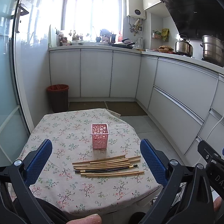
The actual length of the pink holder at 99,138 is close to 12 cm.
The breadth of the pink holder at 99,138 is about 7 cm.
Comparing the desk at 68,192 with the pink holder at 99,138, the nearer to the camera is the desk.
